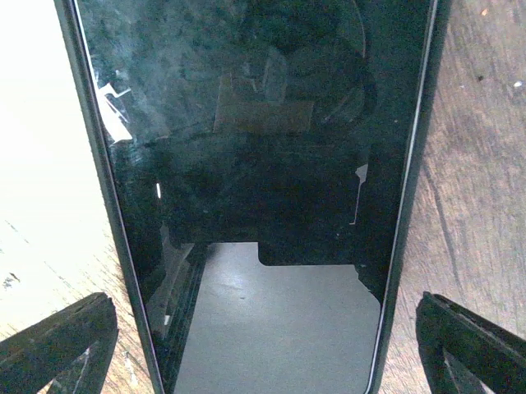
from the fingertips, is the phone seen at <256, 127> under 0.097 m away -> yes
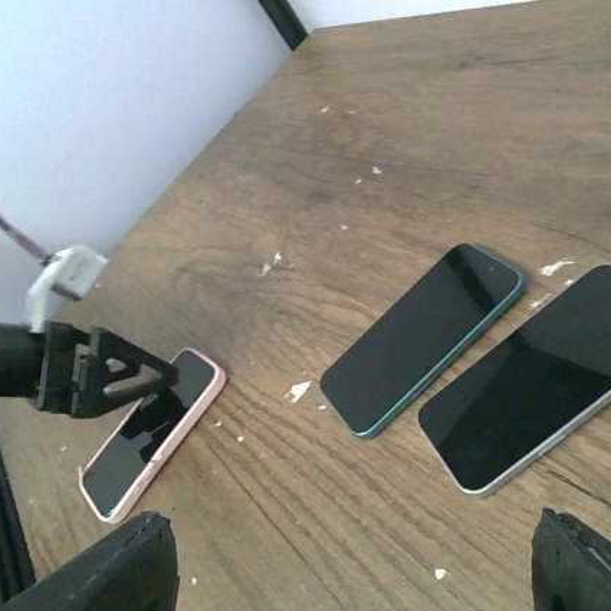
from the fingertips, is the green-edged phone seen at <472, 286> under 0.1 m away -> no
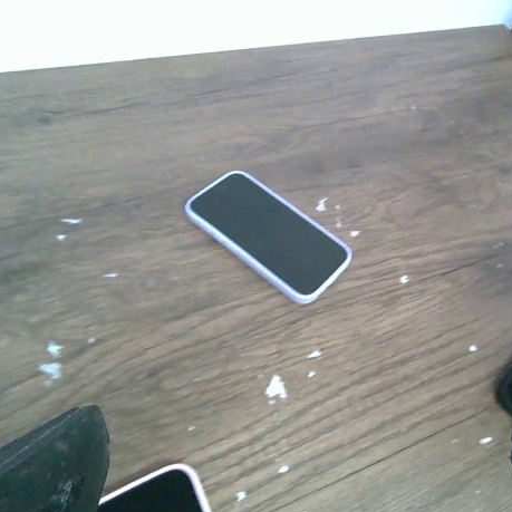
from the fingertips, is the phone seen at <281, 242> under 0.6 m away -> yes
